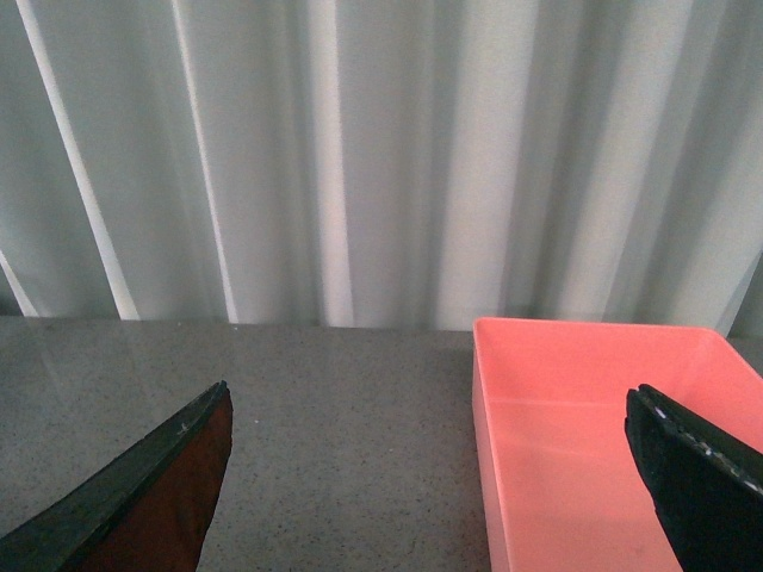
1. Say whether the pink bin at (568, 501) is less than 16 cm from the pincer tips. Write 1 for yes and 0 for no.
0
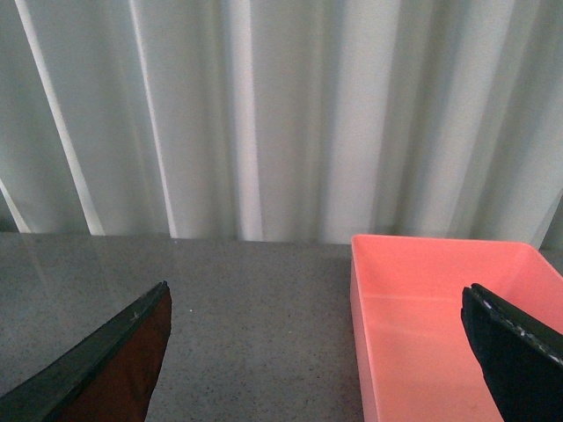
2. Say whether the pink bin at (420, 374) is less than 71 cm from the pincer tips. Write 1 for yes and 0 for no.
1
